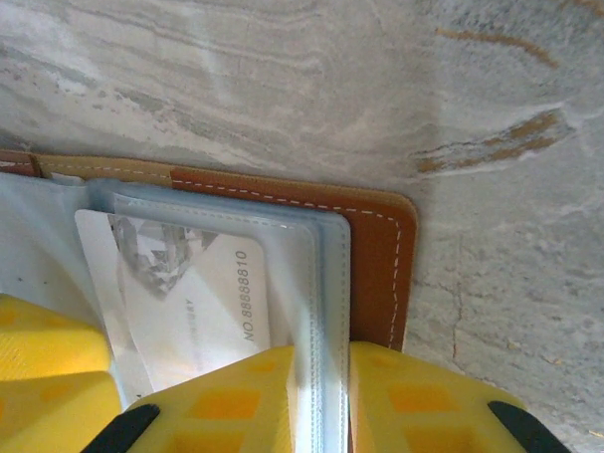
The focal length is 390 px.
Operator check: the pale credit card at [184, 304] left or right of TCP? Left, no doubt.
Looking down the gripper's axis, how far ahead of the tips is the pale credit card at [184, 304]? Looks like 1.0 centimetres.
